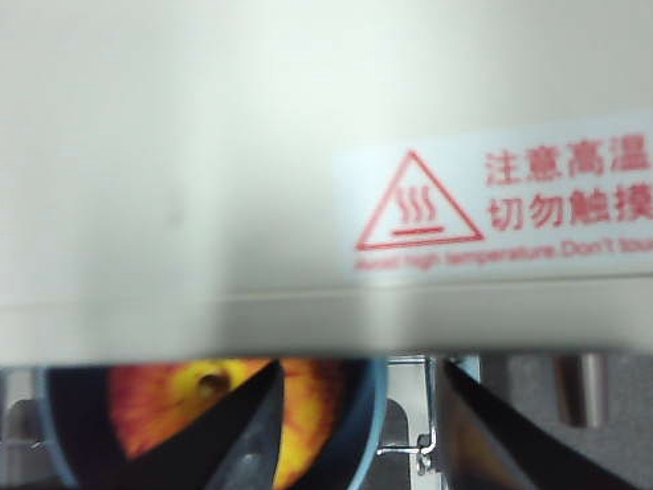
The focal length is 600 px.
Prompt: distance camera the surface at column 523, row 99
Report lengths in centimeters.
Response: 9.1 centimeters

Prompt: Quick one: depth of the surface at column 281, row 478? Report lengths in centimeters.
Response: 17.6 centimeters

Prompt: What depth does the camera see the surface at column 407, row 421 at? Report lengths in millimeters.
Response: 300 millimeters

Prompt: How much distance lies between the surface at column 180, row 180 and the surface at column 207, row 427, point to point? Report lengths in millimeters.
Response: 43 millimeters

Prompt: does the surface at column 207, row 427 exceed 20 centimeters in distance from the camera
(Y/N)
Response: N

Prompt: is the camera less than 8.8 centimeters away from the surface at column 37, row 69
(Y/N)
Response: N

